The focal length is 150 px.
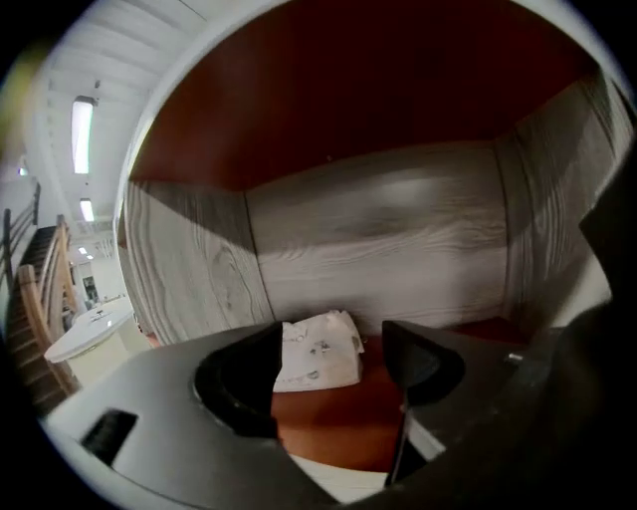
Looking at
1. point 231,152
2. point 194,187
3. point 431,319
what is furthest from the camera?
point 431,319

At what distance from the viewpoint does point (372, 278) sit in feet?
0.475

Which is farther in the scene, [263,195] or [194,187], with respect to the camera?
[263,195]

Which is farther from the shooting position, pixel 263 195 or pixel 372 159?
pixel 263 195

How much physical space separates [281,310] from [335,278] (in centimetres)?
8.8

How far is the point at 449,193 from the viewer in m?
0.110

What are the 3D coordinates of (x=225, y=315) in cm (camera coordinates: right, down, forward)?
(-9.8, 6.5, 12.7)

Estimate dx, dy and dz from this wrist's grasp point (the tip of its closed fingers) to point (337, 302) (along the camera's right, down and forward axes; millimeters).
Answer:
(8, 4, 49)

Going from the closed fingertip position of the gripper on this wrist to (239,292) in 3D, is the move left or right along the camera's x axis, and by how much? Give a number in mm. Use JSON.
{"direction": "left", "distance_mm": 101}

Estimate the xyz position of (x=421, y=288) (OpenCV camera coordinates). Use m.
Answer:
(0.098, 0.038, 0.133)

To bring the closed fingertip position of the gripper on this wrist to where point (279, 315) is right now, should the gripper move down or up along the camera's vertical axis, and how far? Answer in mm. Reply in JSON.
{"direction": "down", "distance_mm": 33}

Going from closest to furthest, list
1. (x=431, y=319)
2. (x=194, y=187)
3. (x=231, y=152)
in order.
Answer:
(x=231, y=152), (x=194, y=187), (x=431, y=319)

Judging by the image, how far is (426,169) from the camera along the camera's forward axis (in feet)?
0.369

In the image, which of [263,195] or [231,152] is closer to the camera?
[231,152]

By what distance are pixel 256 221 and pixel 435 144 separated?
0.684ft

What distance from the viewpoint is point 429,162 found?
0.363ft

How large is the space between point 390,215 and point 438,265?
0.223 ft

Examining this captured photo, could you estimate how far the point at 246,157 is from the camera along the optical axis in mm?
99

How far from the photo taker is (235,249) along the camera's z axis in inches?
6.03

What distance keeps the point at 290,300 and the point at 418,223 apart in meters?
0.163

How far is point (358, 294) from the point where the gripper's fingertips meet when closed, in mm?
51

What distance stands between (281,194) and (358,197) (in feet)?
0.272

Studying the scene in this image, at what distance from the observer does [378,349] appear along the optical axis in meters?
0.140

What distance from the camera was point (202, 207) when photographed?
118 mm

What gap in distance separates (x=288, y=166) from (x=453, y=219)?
164mm

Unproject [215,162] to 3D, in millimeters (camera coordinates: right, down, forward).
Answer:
(-82, -66, 90)

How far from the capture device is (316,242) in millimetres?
154
